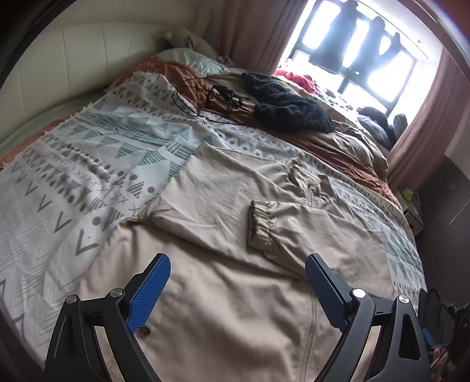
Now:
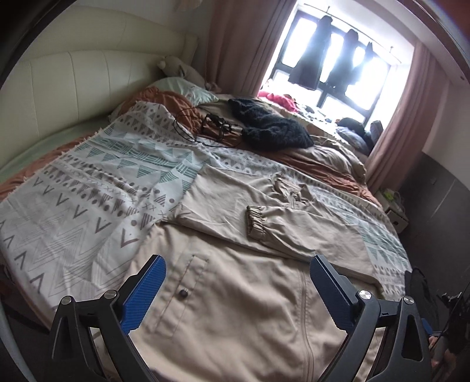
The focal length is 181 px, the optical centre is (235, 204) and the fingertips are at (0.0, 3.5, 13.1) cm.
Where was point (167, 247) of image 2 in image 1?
[131, 260]
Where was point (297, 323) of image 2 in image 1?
[296, 370]
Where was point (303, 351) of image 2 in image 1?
out of view
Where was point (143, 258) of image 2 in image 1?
[98, 275]
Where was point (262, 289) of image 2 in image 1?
[256, 327]
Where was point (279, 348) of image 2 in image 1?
out of view
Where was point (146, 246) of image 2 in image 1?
[102, 258]
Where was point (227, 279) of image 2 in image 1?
[208, 314]
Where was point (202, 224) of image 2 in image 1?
[184, 227]
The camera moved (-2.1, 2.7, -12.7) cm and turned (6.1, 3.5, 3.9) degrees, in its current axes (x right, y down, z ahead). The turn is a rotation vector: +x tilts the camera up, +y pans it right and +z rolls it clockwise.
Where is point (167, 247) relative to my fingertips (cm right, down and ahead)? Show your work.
Same point in image 1: (131, 260)
Lens distortion: too large to triangulate
Estimated depth ≈ 32.2 cm
Right of the camera ≈ -13.0 cm
Down from the camera ≈ 8.2 cm
Offset = (right, down, depth) − fingertips = (-13.0, 8.2, 32.2) − (0.0, 3.5, 13.1) = (-13.0, 4.7, 19.1) cm
Would the fingertips close on that exact spot? no
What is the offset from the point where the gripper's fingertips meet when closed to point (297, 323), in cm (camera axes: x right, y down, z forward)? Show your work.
Same point in image 1: (296, 370)
Lens distortion: too large to triangulate
Estimated depth ≈ 27.5 cm
Right of the camera ≈ 11.7 cm
Down from the camera ≈ 22.6 cm
Offset = (right, down, depth) − fingertips = (11.7, 22.6, 27.5) − (0.0, 3.5, 13.1) = (11.7, 19.1, 14.4) cm
Would the fingertips close on that exact spot? no
